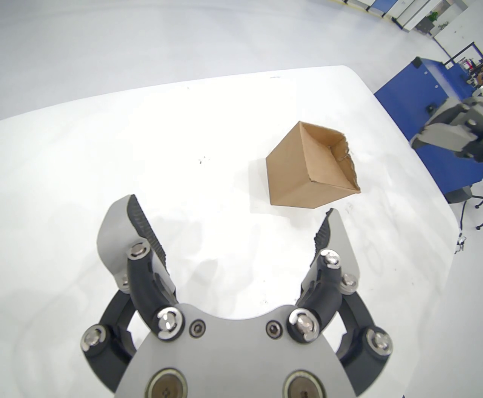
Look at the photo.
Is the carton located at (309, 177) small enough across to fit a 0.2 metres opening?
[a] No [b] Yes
[b]
